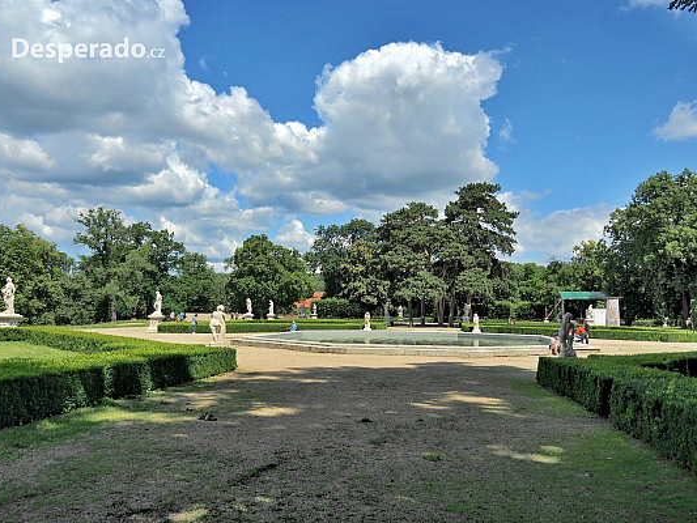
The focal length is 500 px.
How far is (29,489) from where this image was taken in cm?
473

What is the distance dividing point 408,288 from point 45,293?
1348 inches

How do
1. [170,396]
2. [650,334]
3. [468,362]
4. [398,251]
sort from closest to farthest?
[170,396], [468,362], [650,334], [398,251]

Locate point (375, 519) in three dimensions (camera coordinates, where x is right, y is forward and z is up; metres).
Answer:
(0.23, 4.19, -2.17)

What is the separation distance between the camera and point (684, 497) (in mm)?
4870

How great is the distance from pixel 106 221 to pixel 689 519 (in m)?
62.9

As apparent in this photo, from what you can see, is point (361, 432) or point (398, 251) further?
point (398, 251)

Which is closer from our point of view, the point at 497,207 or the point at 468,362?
the point at 468,362

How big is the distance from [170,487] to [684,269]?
40253 millimetres

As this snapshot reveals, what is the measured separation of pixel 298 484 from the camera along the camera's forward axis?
5009 mm

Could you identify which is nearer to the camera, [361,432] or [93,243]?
[361,432]

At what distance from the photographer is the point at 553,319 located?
51.9 meters

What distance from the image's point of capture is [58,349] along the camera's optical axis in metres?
19.5

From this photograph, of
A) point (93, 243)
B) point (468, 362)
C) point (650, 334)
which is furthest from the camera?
point (93, 243)

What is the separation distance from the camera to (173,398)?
9.89 metres

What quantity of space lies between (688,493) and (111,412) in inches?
318

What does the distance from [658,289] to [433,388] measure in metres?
35.0

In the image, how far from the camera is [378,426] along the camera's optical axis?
296 inches

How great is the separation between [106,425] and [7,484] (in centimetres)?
252

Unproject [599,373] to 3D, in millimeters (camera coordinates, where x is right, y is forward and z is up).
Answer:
(4560, 9175, -2034)

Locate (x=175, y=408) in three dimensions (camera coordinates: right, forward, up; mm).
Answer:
(-3071, 8808, -2618)

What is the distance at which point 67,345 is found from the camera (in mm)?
19181

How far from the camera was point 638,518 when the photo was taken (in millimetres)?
4370
